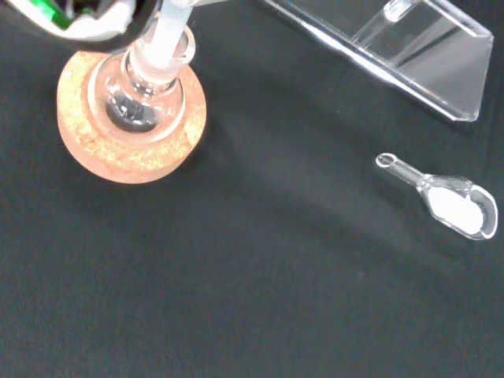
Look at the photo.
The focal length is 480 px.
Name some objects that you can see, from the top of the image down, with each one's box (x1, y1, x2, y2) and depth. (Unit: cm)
- clear acrylic stand: [264, 0, 493, 121]; 39.6 cm
- glass flask: [87, 18, 195, 145]; 24.2 cm
- glass weighing scoop: [376, 153, 498, 240]; 35.9 cm
- white powder: [428, 187, 484, 235]; 36.0 cm

